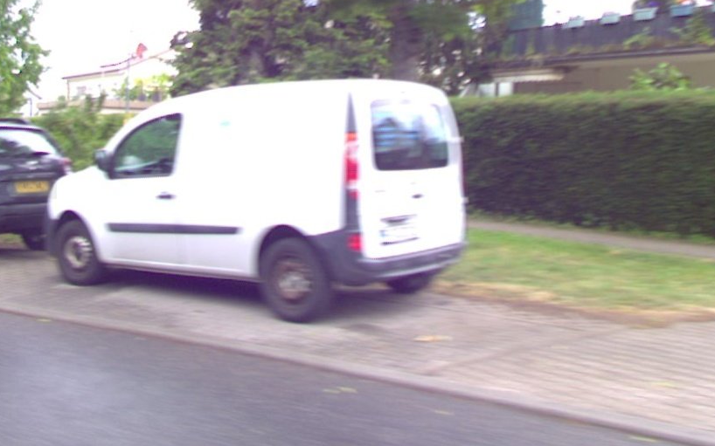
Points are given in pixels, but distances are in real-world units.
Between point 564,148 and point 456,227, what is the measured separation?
6759 millimetres

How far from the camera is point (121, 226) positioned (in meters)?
7.64

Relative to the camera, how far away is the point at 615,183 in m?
13.1

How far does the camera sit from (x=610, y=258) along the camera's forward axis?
995 centimetres

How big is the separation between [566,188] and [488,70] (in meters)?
12.9

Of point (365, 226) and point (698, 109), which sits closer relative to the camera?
point (365, 226)

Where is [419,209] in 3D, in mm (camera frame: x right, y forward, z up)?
(463, 6850, 109)

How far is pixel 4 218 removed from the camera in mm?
9412

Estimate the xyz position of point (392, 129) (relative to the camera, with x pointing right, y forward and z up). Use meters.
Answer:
(0.25, 6.51, 0.68)

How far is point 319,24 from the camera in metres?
23.0

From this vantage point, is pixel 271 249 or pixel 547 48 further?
pixel 547 48

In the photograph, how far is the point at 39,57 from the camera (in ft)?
247

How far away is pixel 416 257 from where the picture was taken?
665 cm

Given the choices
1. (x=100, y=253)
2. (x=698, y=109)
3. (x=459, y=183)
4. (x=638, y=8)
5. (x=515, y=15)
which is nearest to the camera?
(x=459, y=183)

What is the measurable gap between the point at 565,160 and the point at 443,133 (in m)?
6.88

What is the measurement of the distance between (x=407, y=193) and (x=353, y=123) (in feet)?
2.31

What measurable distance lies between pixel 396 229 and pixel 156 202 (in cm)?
218

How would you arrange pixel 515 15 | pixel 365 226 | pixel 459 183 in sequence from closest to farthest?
1. pixel 365 226
2. pixel 459 183
3. pixel 515 15

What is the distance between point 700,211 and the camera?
40.3 feet

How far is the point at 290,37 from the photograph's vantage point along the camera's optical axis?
72.8ft

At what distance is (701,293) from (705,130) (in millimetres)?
5187

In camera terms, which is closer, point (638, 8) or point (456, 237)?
point (456, 237)

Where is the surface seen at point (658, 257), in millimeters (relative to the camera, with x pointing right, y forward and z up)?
(3287, 10049, -342)
